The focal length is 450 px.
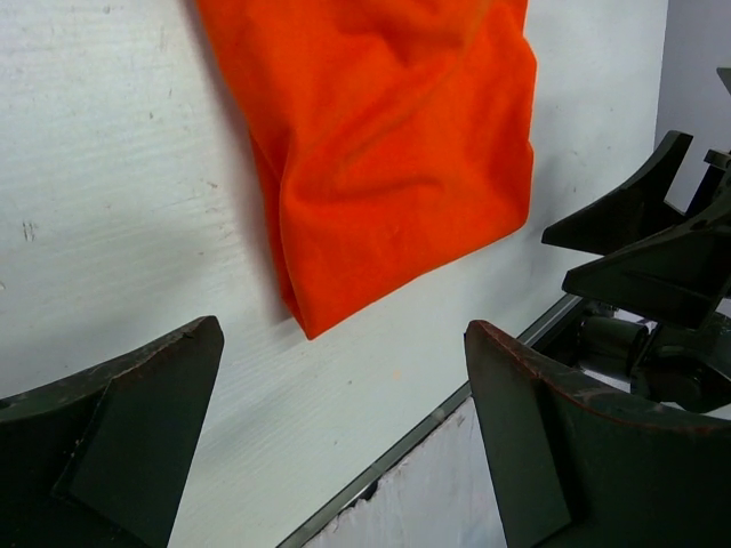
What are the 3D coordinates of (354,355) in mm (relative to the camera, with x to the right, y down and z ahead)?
(-1, 46, 265)

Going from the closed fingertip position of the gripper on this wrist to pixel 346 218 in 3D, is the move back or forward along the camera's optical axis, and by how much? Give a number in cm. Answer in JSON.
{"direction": "forward", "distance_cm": 6.0}

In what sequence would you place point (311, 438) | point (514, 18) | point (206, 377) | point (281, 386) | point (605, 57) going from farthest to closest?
point (605, 57) > point (514, 18) > point (311, 438) > point (281, 386) > point (206, 377)

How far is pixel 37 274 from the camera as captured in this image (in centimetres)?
15.1

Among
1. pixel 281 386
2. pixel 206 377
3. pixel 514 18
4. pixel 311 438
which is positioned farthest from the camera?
pixel 514 18

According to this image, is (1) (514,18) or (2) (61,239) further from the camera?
(1) (514,18)

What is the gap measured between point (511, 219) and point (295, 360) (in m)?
0.186

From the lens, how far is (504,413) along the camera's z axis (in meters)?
0.111

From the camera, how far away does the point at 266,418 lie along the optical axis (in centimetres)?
23.0

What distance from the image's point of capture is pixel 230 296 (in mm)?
202

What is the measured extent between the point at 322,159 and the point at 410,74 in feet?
0.214

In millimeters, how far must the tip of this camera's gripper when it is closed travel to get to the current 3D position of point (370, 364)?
133

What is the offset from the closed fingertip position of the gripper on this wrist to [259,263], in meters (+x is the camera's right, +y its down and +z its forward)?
(-0.040, -0.024, 0.059)

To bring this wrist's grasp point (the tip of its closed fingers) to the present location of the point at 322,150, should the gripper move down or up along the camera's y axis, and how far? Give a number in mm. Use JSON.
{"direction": "up", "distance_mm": 70}

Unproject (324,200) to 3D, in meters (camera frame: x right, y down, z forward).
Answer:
(-0.014, -0.034, 0.198)

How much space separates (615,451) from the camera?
63 mm

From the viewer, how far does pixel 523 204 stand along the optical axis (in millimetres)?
320

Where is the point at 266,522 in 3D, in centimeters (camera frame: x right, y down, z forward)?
(-4.9, 13.4, 24.4)

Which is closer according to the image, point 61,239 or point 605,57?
point 61,239

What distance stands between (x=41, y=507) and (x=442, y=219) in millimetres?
227

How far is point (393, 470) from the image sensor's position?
30.6 centimetres

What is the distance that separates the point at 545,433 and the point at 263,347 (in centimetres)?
15.6

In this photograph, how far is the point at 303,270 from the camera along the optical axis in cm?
19.9

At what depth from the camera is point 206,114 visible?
0.584ft

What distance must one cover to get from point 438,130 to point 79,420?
0.725 feet

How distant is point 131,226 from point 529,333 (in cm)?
36.3

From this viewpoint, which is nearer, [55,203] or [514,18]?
[55,203]
